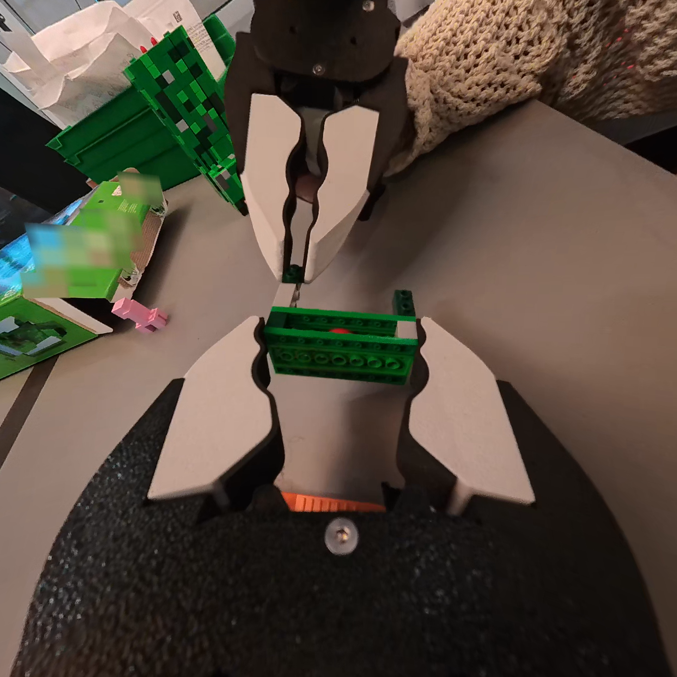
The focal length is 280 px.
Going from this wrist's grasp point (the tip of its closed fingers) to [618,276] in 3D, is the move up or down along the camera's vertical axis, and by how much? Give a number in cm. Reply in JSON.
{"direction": "up", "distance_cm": 2.2}

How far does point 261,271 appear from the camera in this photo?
0.886 ft

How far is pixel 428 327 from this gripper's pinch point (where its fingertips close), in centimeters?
4.6

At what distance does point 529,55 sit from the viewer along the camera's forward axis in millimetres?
213

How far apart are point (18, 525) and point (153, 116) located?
50.2 cm

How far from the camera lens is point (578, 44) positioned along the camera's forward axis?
213 millimetres

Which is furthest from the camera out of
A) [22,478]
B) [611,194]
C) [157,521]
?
[22,478]

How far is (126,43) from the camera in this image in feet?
1.084

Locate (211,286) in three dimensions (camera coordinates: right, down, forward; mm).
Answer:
(-130, -53, 291)

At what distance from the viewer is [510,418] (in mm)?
77

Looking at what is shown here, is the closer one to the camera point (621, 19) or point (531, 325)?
point (531, 325)

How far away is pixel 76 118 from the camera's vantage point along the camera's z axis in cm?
42.5

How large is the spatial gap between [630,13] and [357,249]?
0.232 meters

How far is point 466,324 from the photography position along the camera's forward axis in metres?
0.162

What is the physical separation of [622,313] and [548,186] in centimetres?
10.4

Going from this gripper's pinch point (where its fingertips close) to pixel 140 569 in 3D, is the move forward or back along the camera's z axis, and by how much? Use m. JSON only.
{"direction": "back", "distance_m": 0.096}

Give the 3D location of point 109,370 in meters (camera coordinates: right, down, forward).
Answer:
(-0.230, 0.032, 0.286)

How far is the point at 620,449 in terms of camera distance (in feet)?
0.362

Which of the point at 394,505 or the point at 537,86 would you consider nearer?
the point at 394,505

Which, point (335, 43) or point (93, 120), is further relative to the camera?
point (93, 120)

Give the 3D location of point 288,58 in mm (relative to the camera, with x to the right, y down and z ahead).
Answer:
(-24, -138, 140)

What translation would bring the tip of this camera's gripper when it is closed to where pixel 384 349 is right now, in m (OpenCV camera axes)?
(0.019, 0.014, -0.024)

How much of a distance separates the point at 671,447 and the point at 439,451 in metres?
0.106

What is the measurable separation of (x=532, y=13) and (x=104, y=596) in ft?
1.172

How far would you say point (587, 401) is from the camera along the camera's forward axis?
0.122 m

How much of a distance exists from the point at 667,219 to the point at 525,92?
15.9 centimetres

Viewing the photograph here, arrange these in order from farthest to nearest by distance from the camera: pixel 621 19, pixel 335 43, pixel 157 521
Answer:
pixel 621 19, pixel 335 43, pixel 157 521
